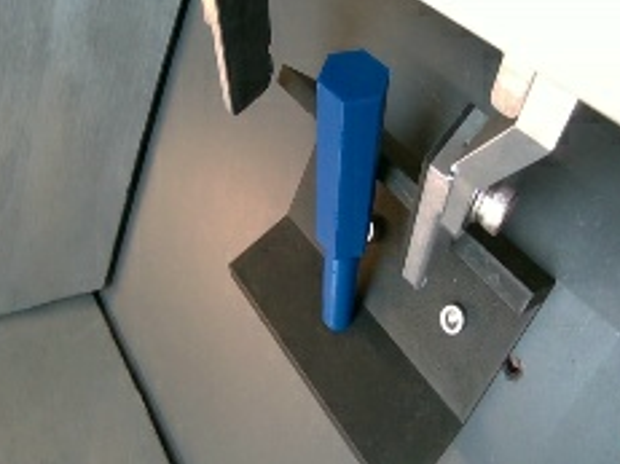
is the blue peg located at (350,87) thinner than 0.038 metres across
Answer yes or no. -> Yes.
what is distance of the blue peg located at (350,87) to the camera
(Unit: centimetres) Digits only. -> 12.3
